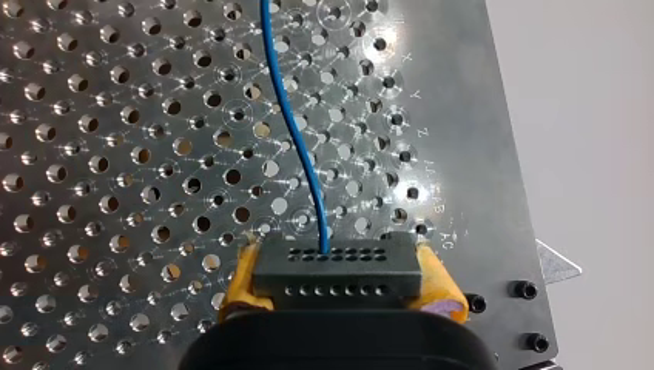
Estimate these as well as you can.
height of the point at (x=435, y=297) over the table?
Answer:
134 mm
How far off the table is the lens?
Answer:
239 mm
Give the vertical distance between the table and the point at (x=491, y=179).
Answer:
0 mm
